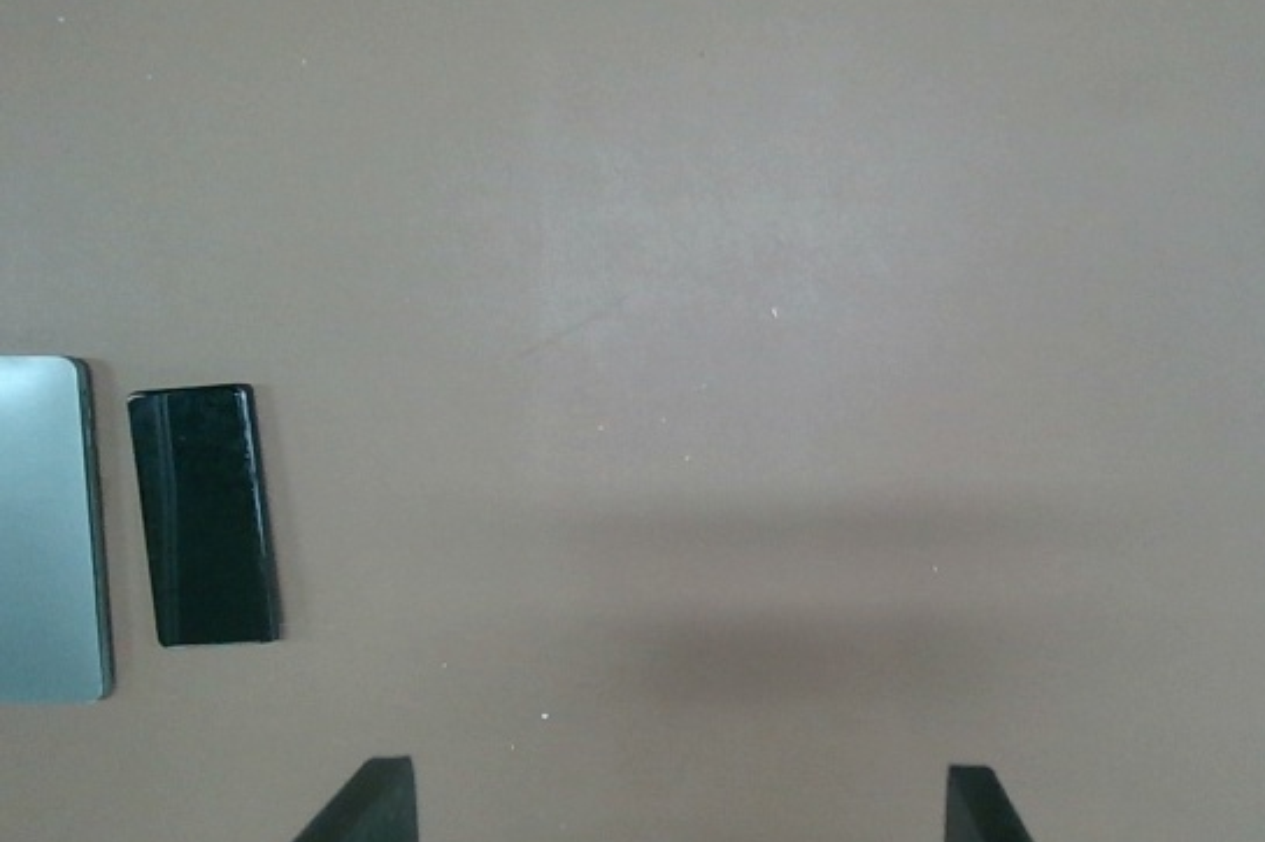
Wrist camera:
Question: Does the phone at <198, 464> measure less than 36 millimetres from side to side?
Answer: nope

